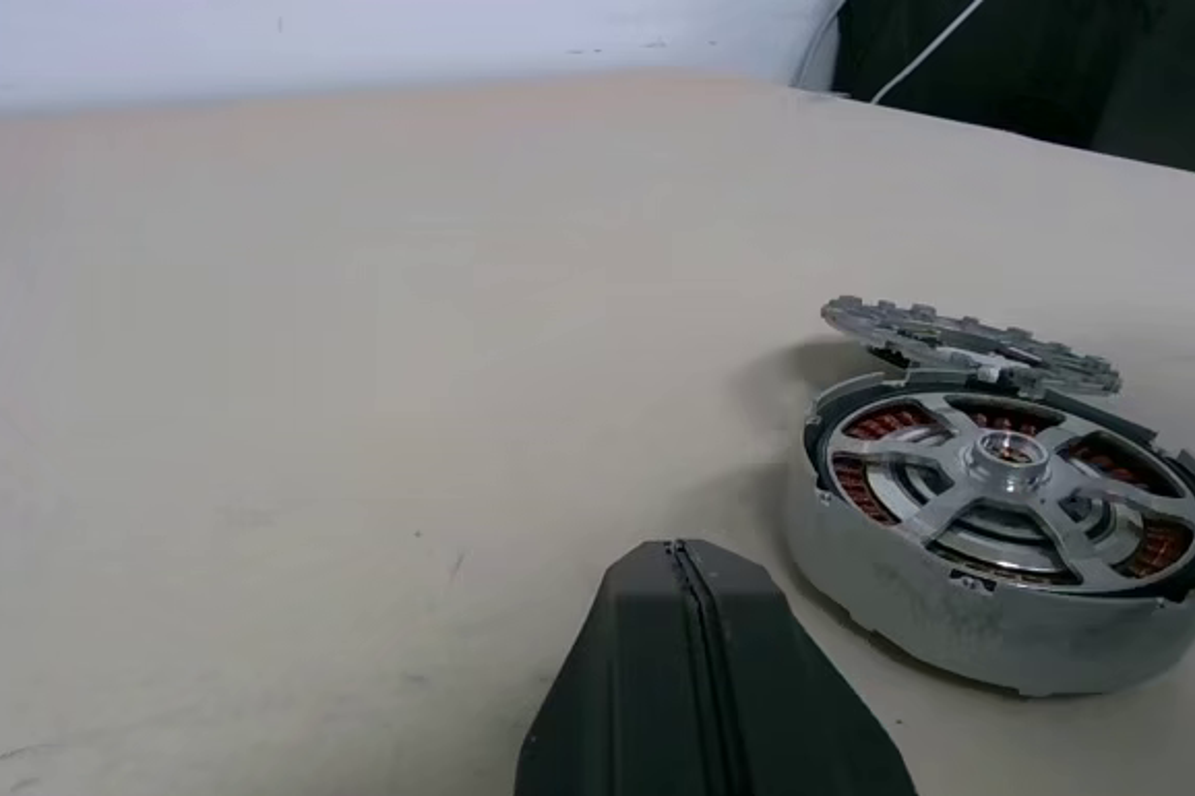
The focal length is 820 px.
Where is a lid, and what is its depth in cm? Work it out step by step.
Position in the image: (925, 340)
Edges: (824, 314), (1119, 384)
Size in the image = √((1119 − 824)² + (384 − 314)²) = 303 px
Real size ≈ 8.4 cm
Depth = focal length × real size / size in the image = 820 × 8.4 / 303 = 22.7 cm
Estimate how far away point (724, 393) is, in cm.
25.6
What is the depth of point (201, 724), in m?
0.143
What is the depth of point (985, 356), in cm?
22.5
